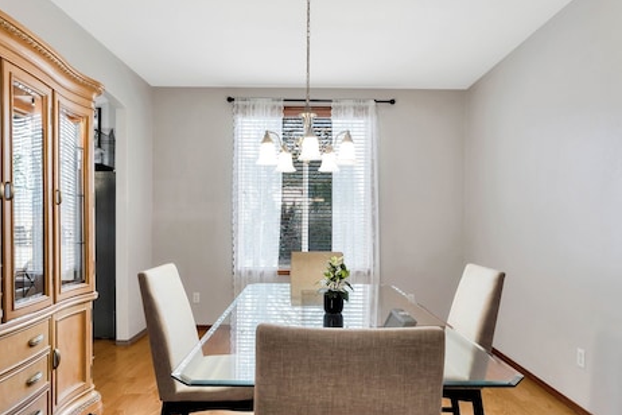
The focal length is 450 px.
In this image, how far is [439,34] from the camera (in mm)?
3270

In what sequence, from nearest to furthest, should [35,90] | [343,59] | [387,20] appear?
[35,90] → [387,20] → [343,59]

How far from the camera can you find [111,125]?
412 centimetres

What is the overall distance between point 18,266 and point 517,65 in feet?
11.8

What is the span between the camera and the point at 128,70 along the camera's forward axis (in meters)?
4.05

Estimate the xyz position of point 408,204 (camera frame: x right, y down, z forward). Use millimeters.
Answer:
(1020, -36, 4663)

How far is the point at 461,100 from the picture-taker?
4.71m

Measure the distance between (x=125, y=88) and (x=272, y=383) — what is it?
3596 mm

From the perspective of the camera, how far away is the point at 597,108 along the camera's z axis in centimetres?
258

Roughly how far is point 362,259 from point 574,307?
2.10 m

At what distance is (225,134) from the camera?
4614 millimetres

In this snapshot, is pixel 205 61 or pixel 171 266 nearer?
pixel 171 266

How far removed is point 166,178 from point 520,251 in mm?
3401

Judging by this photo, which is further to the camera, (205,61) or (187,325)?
(205,61)

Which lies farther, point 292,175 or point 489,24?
point 292,175

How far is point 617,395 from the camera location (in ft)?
7.84

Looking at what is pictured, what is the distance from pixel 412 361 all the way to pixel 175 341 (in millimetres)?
1283

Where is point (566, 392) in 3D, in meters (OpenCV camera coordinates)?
(1.64, 1.19, 2.86)

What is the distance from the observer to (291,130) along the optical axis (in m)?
4.66

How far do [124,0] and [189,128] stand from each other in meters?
1.94

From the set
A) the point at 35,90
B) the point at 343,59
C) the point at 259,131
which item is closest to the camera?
the point at 35,90

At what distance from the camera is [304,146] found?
7.82 feet

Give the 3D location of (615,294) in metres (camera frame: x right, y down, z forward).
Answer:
(1.64, 0.47, 2.40)
